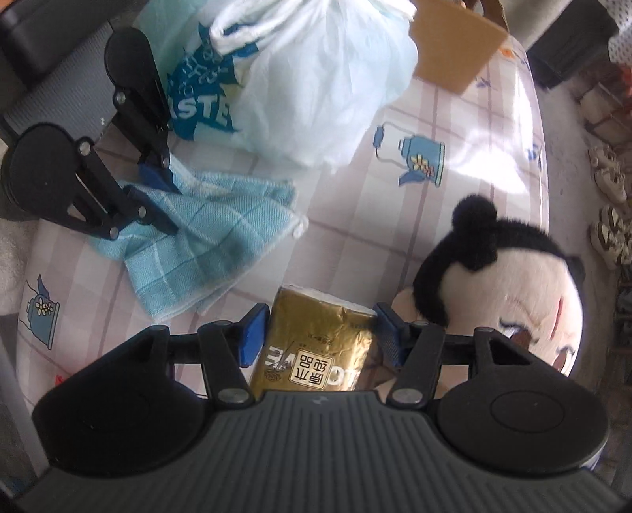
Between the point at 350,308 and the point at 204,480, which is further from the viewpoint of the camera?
the point at 350,308

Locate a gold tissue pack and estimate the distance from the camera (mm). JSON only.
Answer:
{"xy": [316, 347], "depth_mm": 129}

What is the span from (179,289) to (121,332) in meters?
0.071

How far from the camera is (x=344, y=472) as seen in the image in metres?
0.042

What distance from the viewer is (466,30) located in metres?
0.205

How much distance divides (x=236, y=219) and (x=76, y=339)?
0.652ft

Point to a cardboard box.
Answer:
(455,43)

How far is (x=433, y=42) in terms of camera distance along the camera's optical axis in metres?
0.234

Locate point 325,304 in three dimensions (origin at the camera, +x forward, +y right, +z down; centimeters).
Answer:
(13.2, 0.4, 2.1)

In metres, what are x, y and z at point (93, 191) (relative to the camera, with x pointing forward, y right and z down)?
(0.130, -0.128, -0.037)

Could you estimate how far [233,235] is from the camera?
220 mm

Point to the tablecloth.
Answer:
(431,207)

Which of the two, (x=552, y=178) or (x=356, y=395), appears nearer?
(x=356, y=395)

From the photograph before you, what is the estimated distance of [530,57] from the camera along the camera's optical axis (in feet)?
2.298

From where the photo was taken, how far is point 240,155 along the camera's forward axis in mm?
248

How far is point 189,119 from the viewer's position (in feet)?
0.665

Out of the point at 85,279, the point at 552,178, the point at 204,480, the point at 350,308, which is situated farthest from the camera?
the point at 552,178

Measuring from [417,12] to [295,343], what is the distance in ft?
1.020

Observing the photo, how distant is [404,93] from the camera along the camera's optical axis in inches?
10.77
